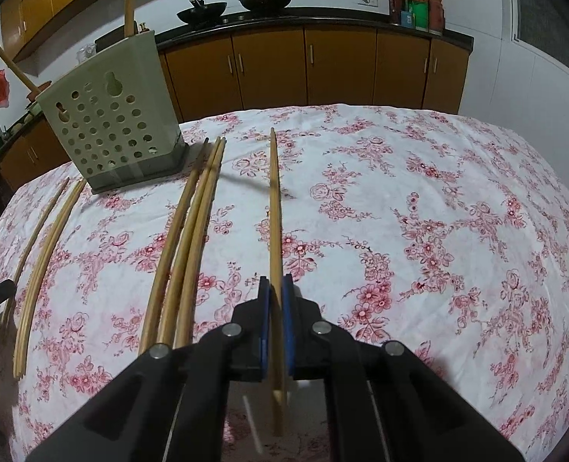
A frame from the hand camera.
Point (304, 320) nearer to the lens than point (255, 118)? yes
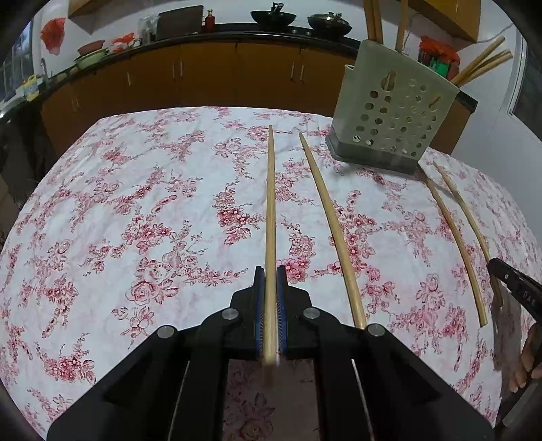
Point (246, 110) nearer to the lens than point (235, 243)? no
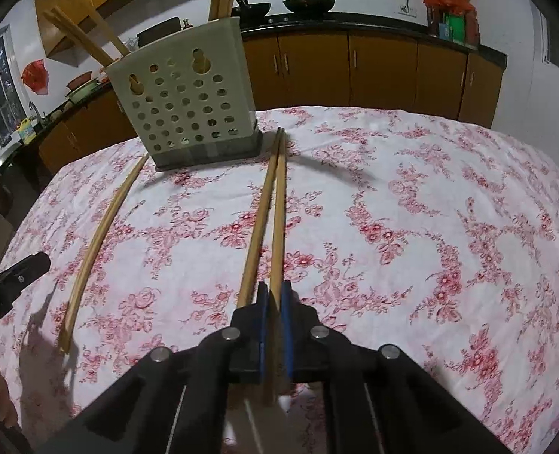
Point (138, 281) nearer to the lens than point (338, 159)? yes
